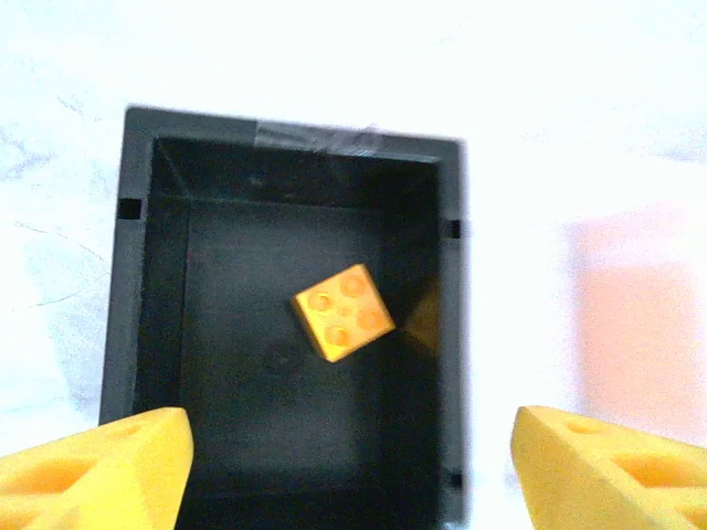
(1) Quick one: depth of the point at <610, 109>? (in cm) Round it.
Solution: 28
(2) Is the yellow brick seen at <343, 313> farther from the camera than the black bin seen at <144, 275>, or is it the other way around?
Solution: yellow brick
(3) What's the range from the camera to the point at <192, 41>? (in cm) Round it.
Solution: 23
(4) Please compare the point at <328, 235> and the point at <176, 357> and say which is nearer to the camera.
Solution: point at <176, 357>
(5) I'm trying to figure out if the point at <128, 233> or the point at <574, 19> is closer to the camera. Which?
Solution: point at <128, 233>
